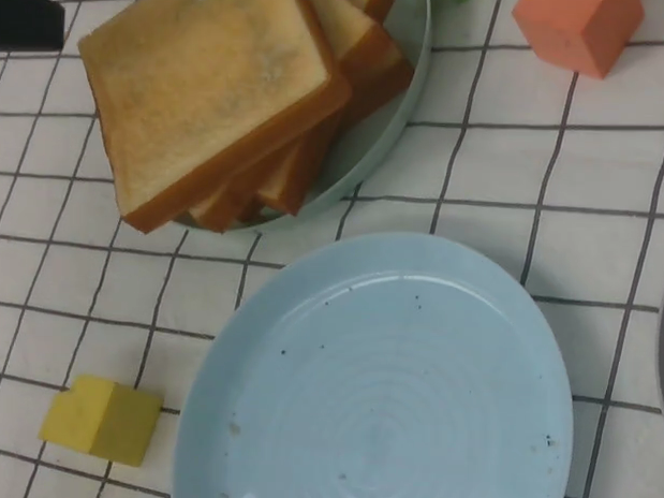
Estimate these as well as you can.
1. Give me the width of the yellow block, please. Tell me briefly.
I'd say 0.049 m.
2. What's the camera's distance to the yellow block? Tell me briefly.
It's roughly 0.459 m from the lens.
